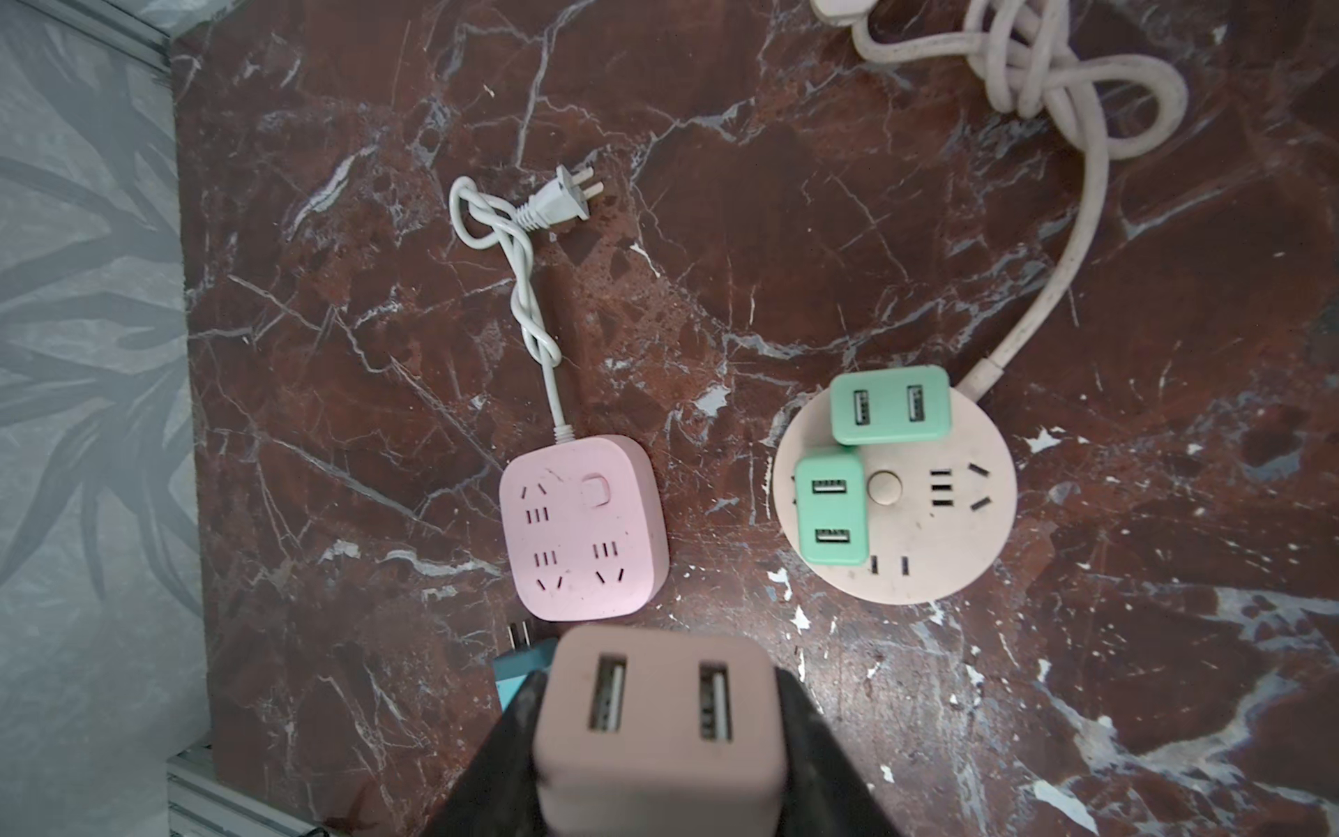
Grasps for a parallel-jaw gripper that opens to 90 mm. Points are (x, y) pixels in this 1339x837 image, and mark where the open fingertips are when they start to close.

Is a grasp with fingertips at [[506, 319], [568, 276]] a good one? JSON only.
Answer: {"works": true}

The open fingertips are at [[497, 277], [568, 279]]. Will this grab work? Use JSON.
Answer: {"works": true}

